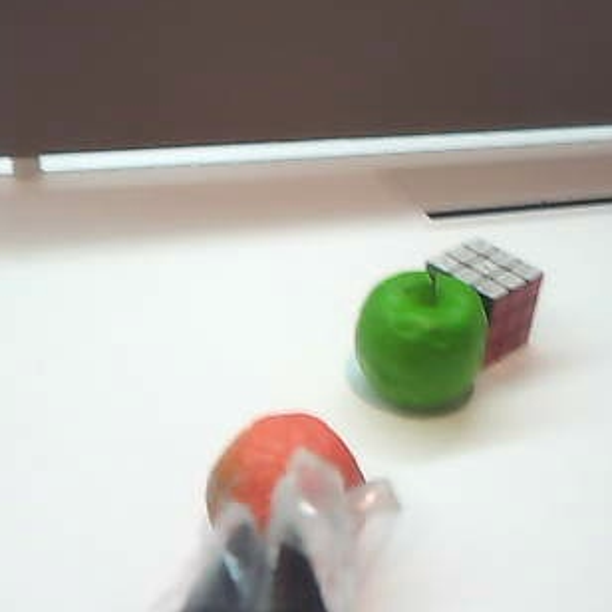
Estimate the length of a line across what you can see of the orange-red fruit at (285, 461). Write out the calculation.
Actual size ≈ 6.6 cm
Opposite edges: (208, 497), (338, 437)
Size in the image = √((338 - 208)² + (497 - 437)²) = 143 px
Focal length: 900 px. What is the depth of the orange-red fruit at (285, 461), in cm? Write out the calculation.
Depth = focal length × actual size / size in the image = 900 × 6.6 / 143 = 41.5 cm
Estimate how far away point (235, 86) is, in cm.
77.6
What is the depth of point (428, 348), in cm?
50.7
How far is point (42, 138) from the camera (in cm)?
74.0
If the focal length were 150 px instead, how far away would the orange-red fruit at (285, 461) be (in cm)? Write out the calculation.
Depth = focal length × actual size / size in the image = 150 × 6.6 / 143 = 6.9 cm
